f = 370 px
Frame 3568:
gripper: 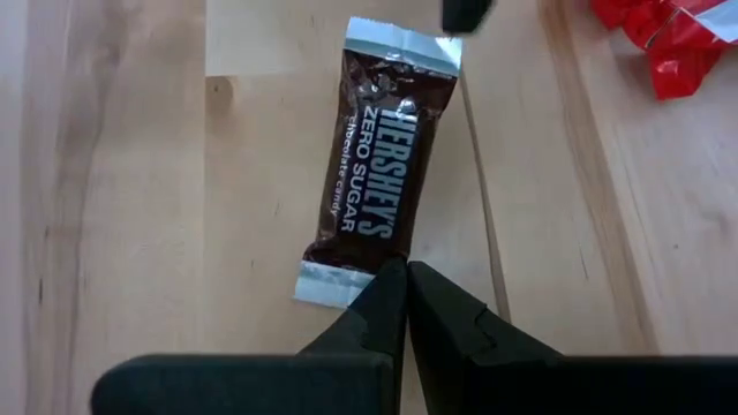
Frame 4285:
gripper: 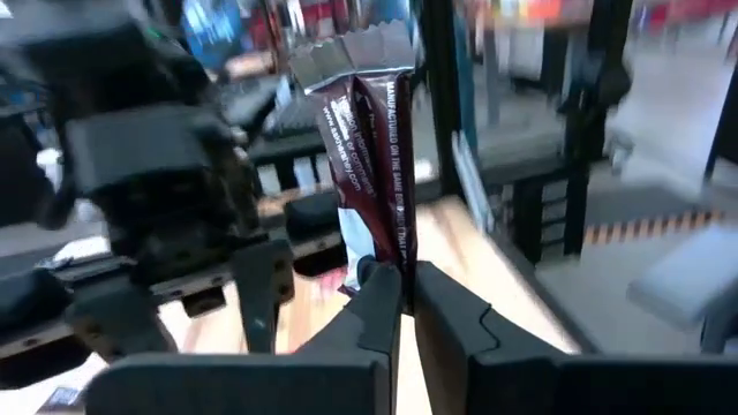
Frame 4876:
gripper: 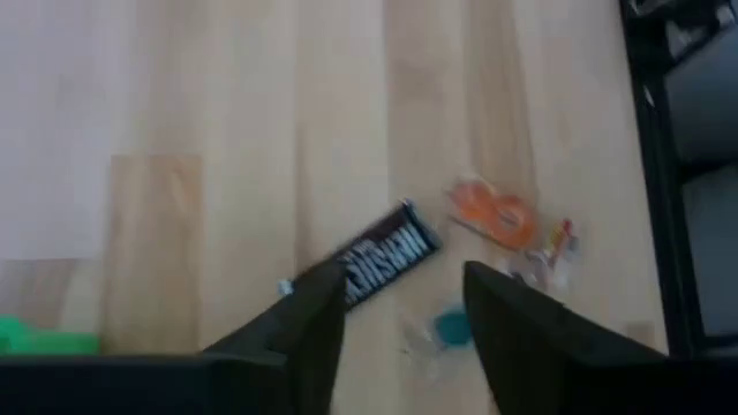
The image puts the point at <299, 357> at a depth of 6.1 centimeters.
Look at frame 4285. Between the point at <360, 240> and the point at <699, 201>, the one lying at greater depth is the point at <699, 201>.
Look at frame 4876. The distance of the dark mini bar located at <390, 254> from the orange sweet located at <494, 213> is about 5.8 centimeters.
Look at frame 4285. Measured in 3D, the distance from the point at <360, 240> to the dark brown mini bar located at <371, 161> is 2.4 centimeters.
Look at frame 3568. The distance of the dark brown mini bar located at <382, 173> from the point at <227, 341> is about 6.0 centimeters.
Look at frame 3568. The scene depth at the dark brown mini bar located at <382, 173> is 9.6 centimeters.
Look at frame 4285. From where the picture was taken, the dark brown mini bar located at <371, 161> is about 10.1 centimeters away.
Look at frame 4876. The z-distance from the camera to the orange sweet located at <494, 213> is 18.9 centimeters.
